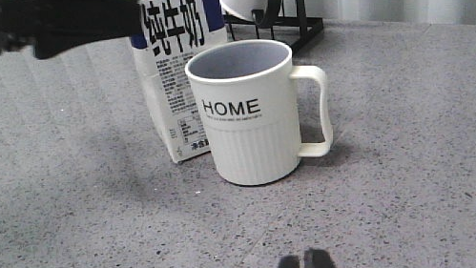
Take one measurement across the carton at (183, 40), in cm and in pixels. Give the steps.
Actual size ≈ 7.5 cm
Endpoints: (134, 54), (225, 29)
Apparent size = √((225 - 134)² + (54 - 29)²) = 94 px
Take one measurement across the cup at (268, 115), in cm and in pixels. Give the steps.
Actual size ≈ 11.5 cm
Endpoints: (245, 40), (287, 175)
Apparent size = √((287 - 245)² + (175 - 40)²) = 141 px
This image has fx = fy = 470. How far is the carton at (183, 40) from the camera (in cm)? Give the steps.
Depth = focal length · actual size / apparent size = 470 · 7.5 / 94 = 37.5 cm
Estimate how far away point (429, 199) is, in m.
0.34
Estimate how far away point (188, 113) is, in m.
0.40
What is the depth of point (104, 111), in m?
0.55
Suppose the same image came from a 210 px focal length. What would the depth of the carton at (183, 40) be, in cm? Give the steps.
Depth = focal length · actual size / apparent size = 210 · 7.5 / 94 = 16.8 cm
